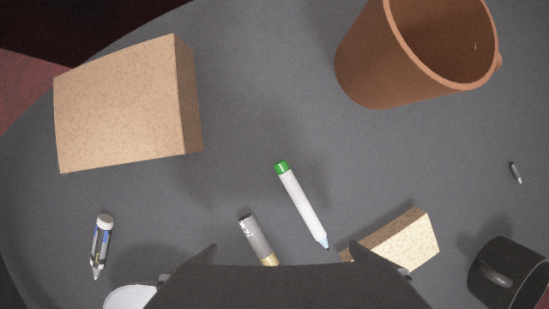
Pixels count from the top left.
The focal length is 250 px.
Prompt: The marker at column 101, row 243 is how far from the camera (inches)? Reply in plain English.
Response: The marker at column 101, row 243 lies at roughly 7.8 in from the camera.

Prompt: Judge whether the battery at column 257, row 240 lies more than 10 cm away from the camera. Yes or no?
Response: Yes.

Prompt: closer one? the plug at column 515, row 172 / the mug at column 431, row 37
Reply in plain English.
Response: In this photo, of the plug at column 515, row 172 and the mug at column 431, row 37, the one closer to the camera is the mug.

